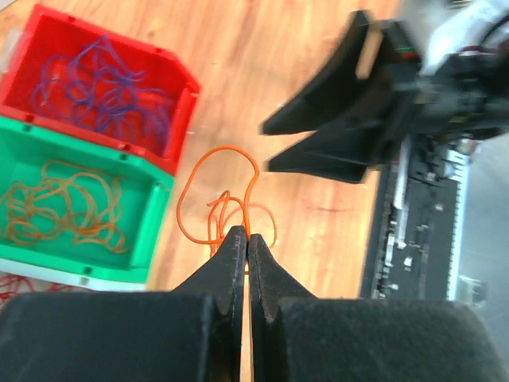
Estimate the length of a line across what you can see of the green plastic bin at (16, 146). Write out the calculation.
Physical span ≈ 12.0 cm
Opposite edges: (38, 265), (74, 138)
Apparent span = √((74 − 38)² + (265 − 138)²) = 132 px
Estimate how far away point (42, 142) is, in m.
0.326
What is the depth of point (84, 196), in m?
0.390
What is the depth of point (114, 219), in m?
0.396
